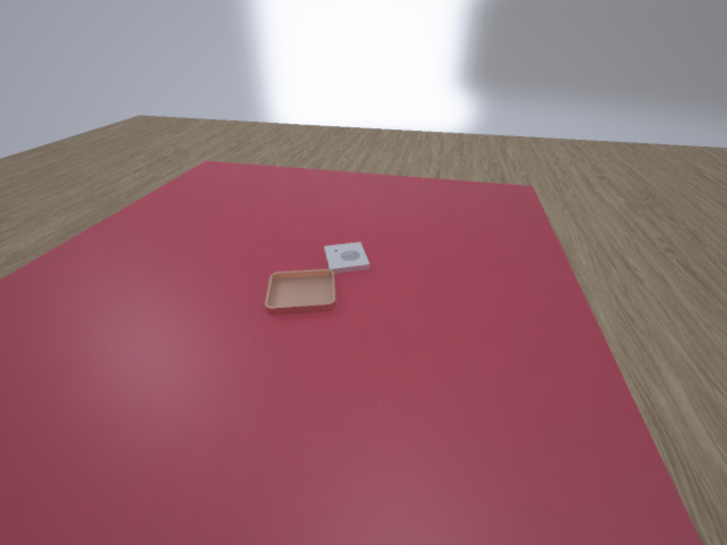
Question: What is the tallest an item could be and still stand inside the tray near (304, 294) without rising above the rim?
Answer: About 9 mm

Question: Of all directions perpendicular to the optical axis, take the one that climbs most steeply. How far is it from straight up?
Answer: About 37°

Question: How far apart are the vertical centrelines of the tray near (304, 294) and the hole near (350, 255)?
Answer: About 98 mm

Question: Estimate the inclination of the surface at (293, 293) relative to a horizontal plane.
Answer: About 0°

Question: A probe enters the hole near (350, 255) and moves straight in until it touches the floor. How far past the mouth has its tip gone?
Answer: About 9 mm

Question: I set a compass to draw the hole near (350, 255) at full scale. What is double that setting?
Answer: About 29 mm

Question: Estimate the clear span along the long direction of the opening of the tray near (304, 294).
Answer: About 80 mm

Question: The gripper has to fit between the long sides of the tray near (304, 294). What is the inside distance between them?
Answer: About 67 mm

